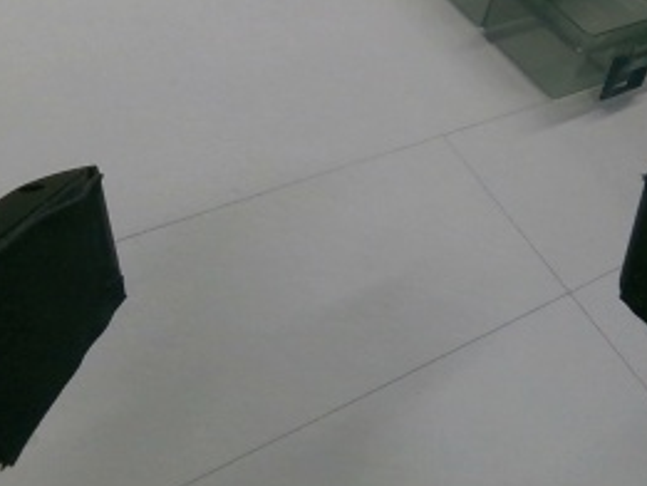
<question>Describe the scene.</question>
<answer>Two dark gripper fingers reach in from the left and right edges over a pale surface marked with thin lines. A clear, greenish plastic container sits in the top right corner, with a small black-and-white marker beside it.</answer>
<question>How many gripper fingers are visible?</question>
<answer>Two gripper fingers are visible.</answer>
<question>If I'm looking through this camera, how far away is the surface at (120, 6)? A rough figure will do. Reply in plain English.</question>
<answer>0.28 meters.</answer>
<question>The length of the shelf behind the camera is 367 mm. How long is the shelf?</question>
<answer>367 mm.</answer>
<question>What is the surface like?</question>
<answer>It is a plain, pale grey-white surface with thin dark lines across it.</answer>
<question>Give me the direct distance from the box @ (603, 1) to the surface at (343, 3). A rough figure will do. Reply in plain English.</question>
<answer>0.14 meters or so.</answer>
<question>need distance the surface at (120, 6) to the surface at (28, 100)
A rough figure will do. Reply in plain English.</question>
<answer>0.08 meters or so.</answer>
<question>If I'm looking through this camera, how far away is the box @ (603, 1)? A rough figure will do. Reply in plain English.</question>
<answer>Close to 0.27 meters.</answer>
